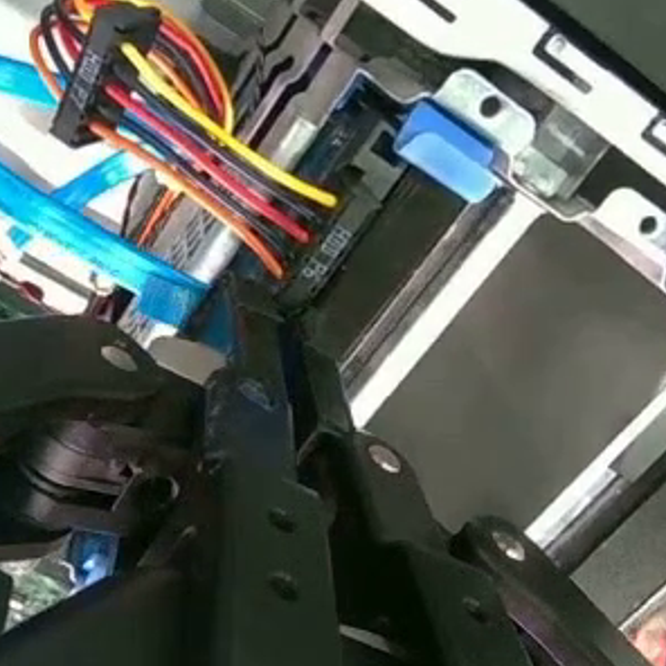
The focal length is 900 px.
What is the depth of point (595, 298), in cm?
21.3
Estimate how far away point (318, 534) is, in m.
0.091
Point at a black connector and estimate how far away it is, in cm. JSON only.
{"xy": [122, 23], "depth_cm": 14.4}
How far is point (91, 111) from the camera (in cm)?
15.1
